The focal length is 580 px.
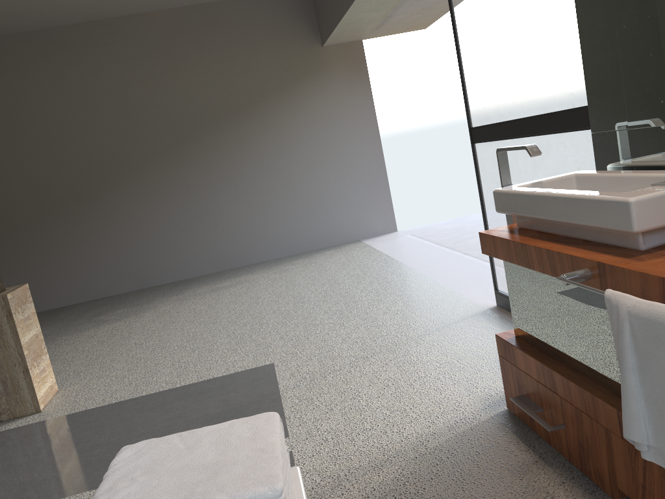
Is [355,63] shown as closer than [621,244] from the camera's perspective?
No

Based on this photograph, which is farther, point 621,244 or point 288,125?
point 288,125

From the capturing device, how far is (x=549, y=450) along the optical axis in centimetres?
191

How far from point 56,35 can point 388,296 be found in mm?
4741

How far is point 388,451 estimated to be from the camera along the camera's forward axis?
2.11m

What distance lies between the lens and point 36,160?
20.8 ft

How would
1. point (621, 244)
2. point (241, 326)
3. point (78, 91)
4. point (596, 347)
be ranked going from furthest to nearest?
point (78, 91) → point (241, 326) → point (596, 347) → point (621, 244)

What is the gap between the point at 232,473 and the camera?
926 mm

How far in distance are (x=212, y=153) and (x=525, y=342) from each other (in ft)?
17.1

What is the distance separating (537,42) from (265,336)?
3.12 meters

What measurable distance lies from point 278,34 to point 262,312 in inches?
142

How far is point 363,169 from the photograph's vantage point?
696cm

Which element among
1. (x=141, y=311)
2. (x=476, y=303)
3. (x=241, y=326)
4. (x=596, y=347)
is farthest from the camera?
(x=141, y=311)

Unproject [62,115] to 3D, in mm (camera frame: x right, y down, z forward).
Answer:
(-2973, -1404, 6330)

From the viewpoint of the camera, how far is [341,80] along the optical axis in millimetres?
6792

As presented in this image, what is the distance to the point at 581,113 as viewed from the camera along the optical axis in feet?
7.45

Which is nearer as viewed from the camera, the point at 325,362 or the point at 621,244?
the point at 621,244

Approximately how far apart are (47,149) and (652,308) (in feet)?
21.4

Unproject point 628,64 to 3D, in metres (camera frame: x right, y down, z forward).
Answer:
(0.93, -0.56, 1.81)

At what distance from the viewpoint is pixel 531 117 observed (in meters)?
2.65

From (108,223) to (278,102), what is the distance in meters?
2.38

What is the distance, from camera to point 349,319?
12.6 ft

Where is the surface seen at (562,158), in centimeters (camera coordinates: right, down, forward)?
(180, -67, 451)
